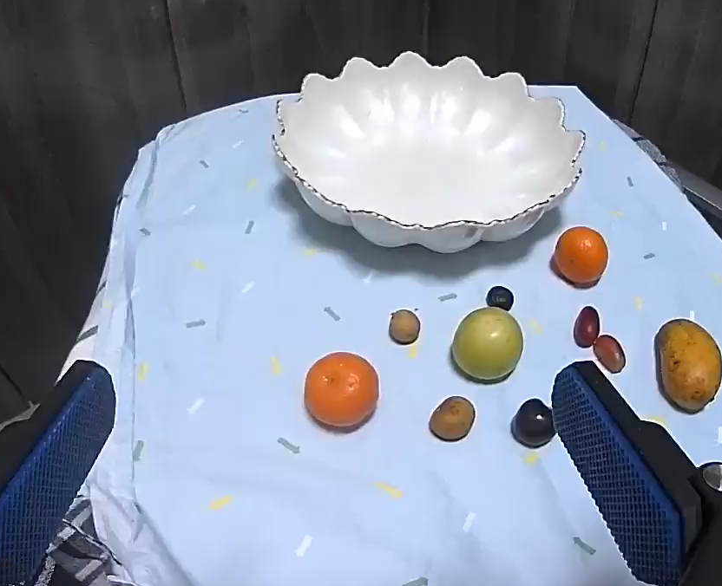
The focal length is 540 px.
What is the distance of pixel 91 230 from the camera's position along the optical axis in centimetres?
63.7

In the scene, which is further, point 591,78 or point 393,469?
point 591,78

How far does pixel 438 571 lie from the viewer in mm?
268

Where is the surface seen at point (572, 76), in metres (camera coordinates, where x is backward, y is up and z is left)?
(-0.651, 0.288, -0.297)

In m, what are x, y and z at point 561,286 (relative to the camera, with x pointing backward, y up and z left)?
(-0.412, 0.002, -0.162)

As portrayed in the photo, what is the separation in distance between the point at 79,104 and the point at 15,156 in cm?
9.9

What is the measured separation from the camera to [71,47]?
18.69 inches

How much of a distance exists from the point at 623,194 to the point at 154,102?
0.547 metres

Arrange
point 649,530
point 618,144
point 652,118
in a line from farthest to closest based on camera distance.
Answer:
point 652,118, point 618,144, point 649,530

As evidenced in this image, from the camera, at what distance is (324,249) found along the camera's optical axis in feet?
1.448

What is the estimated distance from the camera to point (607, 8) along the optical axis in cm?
54.9

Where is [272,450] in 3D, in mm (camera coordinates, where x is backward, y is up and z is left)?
(-322, -100, 54)

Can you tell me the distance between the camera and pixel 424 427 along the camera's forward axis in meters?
0.334

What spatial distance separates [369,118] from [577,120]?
25.2 centimetres

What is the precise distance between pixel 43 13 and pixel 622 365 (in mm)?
627

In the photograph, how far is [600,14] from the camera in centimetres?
56.0

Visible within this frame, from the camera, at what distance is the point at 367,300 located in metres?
0.406

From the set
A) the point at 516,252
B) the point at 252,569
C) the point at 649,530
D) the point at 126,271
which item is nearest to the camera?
the point at 649,530

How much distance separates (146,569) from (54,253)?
0.501 meters

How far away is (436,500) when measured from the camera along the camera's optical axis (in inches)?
11.76

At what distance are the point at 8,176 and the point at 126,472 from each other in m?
0.417

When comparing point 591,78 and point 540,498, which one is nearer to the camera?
point 540,498

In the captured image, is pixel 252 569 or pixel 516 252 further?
pixel 516 252
